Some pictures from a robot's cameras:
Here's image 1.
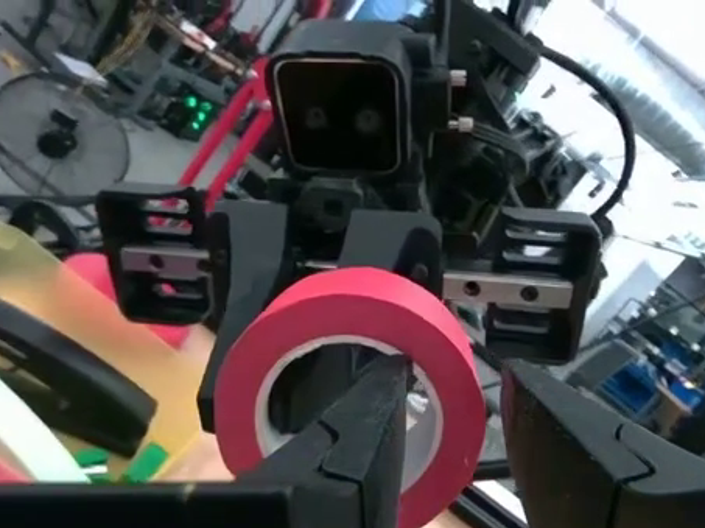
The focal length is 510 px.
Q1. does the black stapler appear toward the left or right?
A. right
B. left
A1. B

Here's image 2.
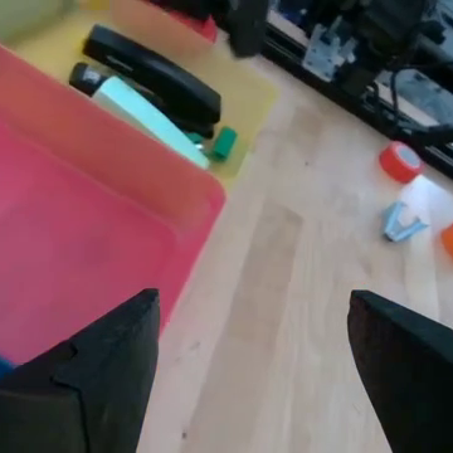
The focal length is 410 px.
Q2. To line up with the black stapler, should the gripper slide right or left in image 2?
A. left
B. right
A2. A

